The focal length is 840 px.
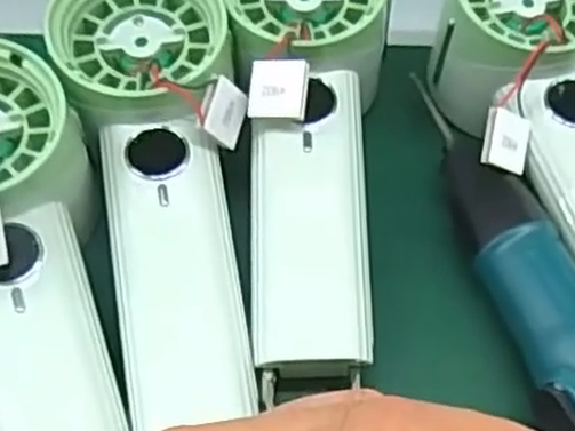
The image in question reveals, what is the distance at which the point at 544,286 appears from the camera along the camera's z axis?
27.4 centimetres

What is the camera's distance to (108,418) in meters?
0.255

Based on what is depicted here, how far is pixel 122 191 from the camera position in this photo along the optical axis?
0.298m

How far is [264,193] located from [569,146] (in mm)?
112

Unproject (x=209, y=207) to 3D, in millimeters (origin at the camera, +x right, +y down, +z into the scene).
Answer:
(-27, -2, 295)

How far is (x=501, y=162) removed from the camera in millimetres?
302

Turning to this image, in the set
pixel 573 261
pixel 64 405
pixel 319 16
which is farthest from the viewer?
pixel 319 16

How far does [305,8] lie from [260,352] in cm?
13.6

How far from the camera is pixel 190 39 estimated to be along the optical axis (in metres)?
0.321

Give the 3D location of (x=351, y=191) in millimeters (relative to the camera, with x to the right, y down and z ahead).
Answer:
(23, -8, 300)

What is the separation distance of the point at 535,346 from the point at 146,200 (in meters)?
0.141

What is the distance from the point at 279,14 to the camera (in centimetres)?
33.3

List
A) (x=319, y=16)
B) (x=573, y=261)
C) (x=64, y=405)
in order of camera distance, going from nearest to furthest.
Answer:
(x=64, y=405)
(x=573, y=261)
(x=319, y=16)

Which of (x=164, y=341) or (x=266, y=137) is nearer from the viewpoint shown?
(x=164, y=341)

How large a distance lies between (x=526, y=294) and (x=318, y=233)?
0.243 feet

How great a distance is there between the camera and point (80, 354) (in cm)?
26.5

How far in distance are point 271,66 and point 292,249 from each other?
0.066 metres

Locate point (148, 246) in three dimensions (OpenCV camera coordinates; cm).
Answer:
(-4.7, 1.1, 28.8)

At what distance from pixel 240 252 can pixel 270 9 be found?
96mm

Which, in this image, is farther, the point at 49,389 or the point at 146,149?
the point at 146,149

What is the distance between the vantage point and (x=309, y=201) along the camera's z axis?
0.296 m

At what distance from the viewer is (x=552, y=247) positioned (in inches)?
11.32

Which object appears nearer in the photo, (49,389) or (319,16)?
(49,389)
